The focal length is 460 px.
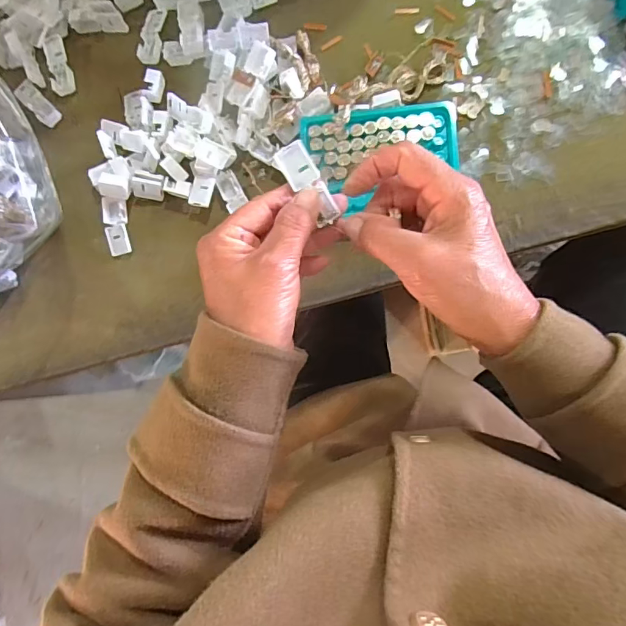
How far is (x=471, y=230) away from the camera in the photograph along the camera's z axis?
0.804 ft

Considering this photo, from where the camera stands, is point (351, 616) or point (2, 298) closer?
point (351, 616)

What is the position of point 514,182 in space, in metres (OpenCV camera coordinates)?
(0.168, -0.109, 0.380)

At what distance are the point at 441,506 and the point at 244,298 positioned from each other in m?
0.152

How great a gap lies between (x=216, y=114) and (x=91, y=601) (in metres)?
0.372

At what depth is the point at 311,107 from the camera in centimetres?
40.4

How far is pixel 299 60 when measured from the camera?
1.295 ft

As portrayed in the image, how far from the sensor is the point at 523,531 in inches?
9.05

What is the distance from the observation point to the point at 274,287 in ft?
0.852

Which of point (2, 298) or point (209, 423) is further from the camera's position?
point (2, 298)

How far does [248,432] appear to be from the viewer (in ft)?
0.862

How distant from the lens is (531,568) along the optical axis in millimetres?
197

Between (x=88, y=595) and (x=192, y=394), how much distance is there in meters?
0.127

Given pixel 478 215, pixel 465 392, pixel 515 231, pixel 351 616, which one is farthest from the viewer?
pixel 465 392

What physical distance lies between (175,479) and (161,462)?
0.013m

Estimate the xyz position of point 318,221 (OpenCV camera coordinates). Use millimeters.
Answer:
(4, -59, 294)

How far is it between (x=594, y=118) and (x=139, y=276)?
41.4cm

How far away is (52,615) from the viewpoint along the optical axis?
0.270 m

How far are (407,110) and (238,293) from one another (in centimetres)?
23.0

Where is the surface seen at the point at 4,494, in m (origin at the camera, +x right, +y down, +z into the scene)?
(-0.781, 0.460, 1.153)

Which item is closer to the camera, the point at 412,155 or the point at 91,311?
the point at 412,155

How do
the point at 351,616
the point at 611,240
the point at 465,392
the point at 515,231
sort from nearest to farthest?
the point at 351,616
the point at 515,231
the point at 465,392
the point at 611,240

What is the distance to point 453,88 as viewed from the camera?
0.394m
